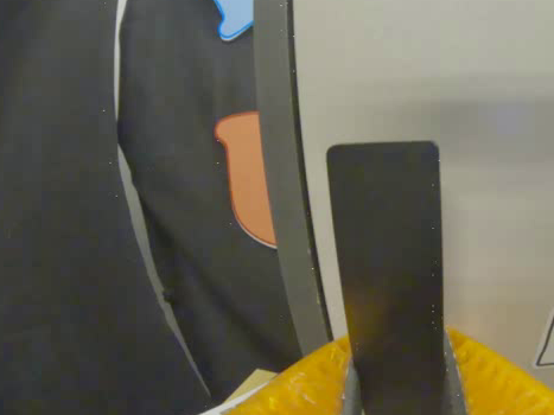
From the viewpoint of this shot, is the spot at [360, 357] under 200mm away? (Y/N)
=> Y
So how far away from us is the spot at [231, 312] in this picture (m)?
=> 0.917m
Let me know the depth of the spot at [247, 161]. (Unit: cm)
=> 78.5cm
